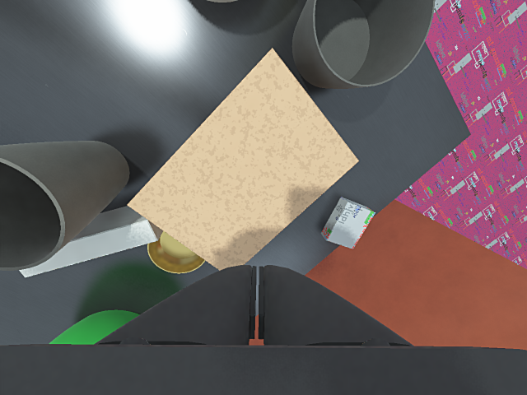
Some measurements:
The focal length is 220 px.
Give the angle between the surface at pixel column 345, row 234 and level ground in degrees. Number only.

0

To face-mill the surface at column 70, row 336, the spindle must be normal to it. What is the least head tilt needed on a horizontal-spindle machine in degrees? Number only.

12

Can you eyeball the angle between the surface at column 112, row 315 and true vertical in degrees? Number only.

23

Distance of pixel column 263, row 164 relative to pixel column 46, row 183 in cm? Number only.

12.5

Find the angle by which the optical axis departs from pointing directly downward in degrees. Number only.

22

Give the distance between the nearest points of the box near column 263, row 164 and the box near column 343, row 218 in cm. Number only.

5.7

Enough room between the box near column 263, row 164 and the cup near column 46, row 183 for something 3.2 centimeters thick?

No.

